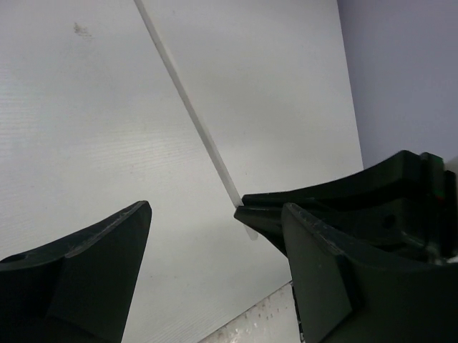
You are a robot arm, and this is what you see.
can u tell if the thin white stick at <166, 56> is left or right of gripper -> left
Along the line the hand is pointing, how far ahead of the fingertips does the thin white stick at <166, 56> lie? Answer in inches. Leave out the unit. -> 11.5
